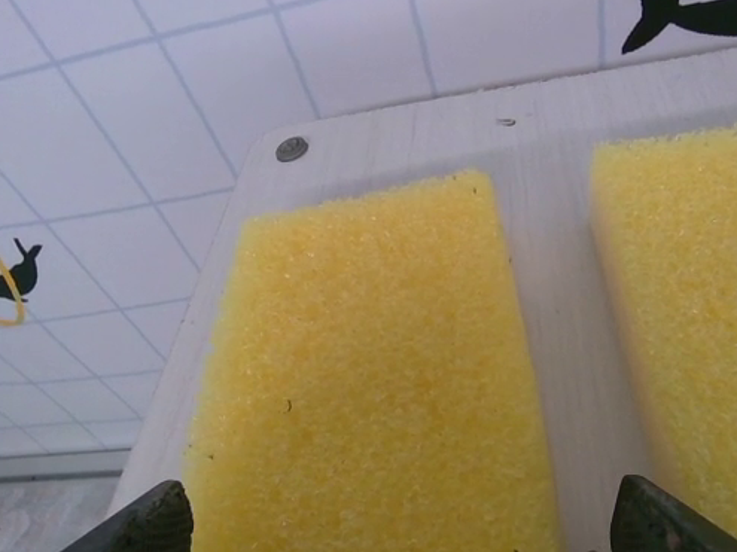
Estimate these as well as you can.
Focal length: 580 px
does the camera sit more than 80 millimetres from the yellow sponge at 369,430 Yes
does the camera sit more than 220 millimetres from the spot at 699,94 No
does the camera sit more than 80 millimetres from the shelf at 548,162 Yes
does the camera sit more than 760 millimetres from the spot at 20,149 No
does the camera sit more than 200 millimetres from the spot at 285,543 No
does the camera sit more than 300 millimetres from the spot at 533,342 No
